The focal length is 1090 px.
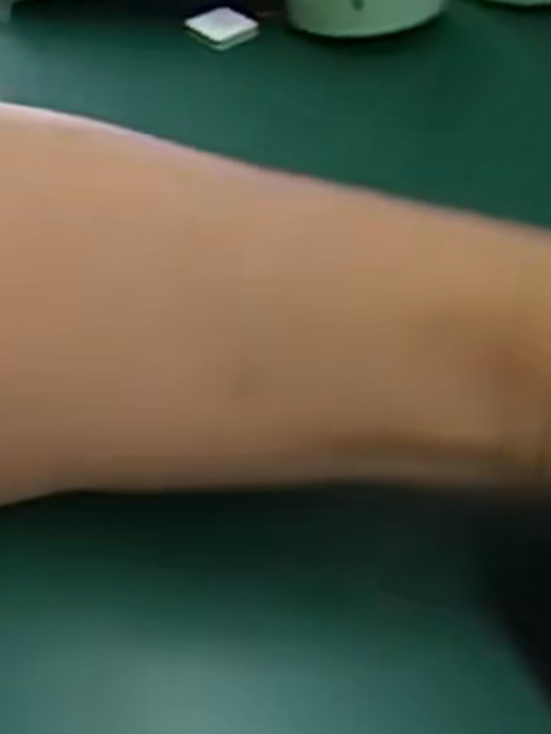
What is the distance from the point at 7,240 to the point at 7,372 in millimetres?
29

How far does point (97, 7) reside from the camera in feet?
1.52

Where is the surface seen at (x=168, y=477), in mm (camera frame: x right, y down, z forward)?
(-25, 26, 250)

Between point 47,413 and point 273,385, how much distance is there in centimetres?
5.2

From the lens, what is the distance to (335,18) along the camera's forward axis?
44.4cm

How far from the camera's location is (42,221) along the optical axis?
236 mm

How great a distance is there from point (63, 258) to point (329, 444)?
0.230 feet

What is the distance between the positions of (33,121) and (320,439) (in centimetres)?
9.3

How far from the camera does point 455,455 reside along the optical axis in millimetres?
230

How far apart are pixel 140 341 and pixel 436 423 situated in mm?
65

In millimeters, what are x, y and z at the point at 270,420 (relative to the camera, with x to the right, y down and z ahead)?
(-1, 12, 234)

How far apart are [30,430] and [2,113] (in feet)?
0.23

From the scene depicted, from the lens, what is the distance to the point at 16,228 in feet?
0.78

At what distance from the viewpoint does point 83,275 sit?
0.24 metres

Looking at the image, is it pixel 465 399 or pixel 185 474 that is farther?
pixel 185 474

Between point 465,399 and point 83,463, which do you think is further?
point 83,463

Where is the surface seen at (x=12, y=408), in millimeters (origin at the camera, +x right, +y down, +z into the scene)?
(-59, 9, 242)

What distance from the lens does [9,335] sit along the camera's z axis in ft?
0.79

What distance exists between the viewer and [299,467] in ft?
0.79

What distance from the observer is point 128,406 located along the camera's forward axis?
239 millimetres
